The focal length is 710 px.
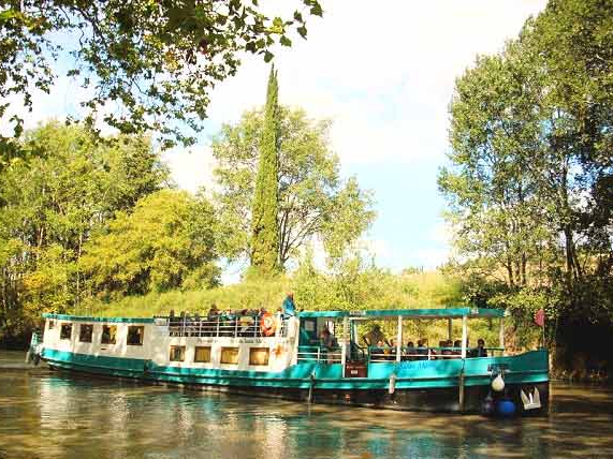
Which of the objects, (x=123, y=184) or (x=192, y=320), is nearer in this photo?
(x=192, y=320)

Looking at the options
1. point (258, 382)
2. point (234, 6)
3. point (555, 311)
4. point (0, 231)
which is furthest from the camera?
point (0, 231)

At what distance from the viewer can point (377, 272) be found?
40987mm

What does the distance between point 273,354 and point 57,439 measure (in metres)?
11.8

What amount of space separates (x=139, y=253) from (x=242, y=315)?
3248 centimetres

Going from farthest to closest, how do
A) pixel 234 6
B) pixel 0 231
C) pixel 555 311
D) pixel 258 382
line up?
pixel 0 231 → pixel 555 311 → pixel 258 382 → pixel 234 6

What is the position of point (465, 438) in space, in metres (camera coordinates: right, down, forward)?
(4.10, 5.39, 18.38)

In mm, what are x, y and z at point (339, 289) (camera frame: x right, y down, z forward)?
(1925, 3450, 41118)

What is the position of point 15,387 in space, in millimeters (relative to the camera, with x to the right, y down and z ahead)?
(-11727, 6383, 28478)

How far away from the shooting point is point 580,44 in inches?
1282

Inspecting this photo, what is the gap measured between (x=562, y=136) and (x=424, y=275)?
19345 mm

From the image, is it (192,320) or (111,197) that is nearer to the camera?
(192,320)

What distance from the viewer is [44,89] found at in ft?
50.4

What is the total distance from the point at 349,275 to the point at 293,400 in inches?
609

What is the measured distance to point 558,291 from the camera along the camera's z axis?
110 ft

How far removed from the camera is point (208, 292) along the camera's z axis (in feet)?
175

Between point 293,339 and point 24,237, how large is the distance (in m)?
45.6

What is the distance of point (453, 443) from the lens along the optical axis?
17.5 meters

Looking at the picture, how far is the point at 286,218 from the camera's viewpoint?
6161 cm

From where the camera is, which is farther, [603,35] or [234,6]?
[603,35]

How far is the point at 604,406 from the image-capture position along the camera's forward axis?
2529 cm

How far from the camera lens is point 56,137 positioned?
61444 mm

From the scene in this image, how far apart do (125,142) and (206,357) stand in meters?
16.3
